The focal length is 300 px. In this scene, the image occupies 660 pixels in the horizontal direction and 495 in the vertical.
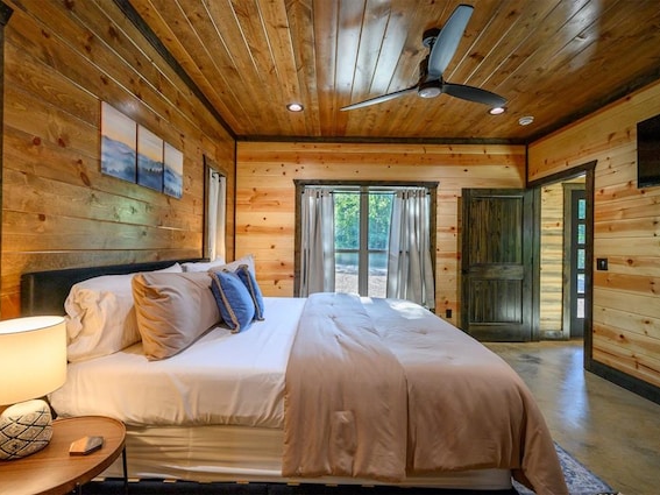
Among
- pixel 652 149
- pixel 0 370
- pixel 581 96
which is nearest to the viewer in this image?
pixel 0 370

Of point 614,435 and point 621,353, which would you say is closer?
point 614,435

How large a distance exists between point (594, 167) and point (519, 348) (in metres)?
2.17

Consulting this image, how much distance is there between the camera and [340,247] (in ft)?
13.9

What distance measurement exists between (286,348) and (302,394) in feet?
1.10

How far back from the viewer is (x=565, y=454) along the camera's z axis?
6.11 ft

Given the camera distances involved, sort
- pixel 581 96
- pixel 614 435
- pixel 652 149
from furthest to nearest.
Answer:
1. pixel 581 96
2. pixel 652 149
3. pixel 614 435

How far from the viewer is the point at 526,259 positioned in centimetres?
396

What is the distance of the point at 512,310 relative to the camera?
398cm

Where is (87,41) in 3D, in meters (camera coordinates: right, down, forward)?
(-1.27, -1.08, 1.57)

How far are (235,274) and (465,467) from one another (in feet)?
5.72

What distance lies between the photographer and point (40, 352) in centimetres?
101

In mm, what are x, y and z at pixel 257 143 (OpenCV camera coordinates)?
(-976, -1387, 4060)

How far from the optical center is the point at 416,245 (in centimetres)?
404

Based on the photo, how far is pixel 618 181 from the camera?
2.86m

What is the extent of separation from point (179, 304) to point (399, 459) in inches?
49.0

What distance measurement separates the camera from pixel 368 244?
4.24 metres

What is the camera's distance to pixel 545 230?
4.25 meters

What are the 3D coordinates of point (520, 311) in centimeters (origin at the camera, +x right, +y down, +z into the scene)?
(245, 82, 398)

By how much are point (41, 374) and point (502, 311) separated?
438 cm

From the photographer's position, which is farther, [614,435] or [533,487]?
[614,435]

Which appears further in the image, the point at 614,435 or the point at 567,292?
the point at 567,292

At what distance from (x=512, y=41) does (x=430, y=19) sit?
68cm
